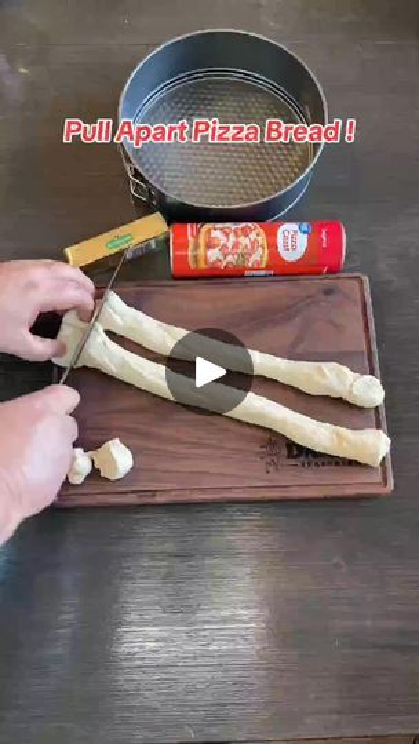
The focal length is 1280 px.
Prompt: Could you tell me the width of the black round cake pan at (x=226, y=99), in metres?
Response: About 0.231 m

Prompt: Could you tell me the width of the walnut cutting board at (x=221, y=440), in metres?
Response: About 0.253 m

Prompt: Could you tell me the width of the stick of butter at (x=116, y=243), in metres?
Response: About 0.033 m

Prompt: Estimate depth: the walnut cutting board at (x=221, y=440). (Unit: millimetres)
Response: About 1325 mm

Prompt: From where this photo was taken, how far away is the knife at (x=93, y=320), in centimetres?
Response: About 135.6 cm

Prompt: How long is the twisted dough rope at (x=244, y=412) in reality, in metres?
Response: About 0.355 m

